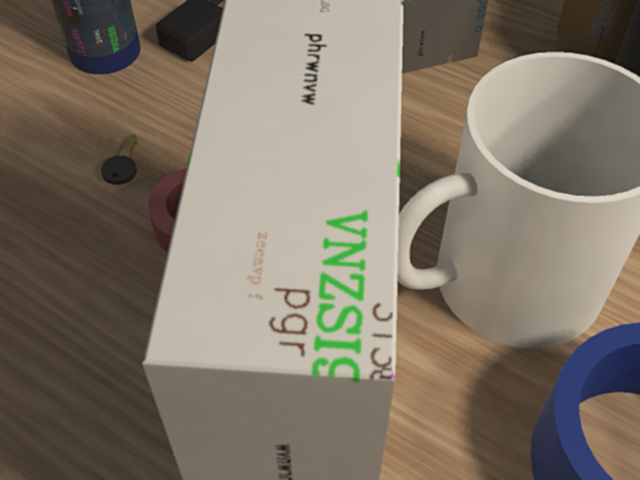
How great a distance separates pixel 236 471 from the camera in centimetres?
23.9

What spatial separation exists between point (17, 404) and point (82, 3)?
23.8 centimetres

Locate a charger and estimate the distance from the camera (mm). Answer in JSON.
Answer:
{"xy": [190, 28], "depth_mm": 534}

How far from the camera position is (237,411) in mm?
207

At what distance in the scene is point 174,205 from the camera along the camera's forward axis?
46.3 cm

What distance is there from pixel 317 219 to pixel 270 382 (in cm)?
4.5

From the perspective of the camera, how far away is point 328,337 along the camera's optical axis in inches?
7.62

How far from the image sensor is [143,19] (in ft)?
1.872

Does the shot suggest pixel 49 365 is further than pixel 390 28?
Yes

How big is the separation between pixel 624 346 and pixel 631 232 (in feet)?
0.165

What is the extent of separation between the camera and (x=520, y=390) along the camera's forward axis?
15.84 inches

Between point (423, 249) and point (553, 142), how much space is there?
89mm

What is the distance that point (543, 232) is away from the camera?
13.54 inches

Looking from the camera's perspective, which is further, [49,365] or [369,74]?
[49,365]

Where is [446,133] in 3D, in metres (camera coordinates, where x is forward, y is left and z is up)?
(0.506, -0.077, 0.065)

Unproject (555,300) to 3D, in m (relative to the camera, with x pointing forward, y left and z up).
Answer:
(0.381, -0.108, -0.028)

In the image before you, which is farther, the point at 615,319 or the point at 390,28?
the point at 615,319

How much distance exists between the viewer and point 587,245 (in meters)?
0.348
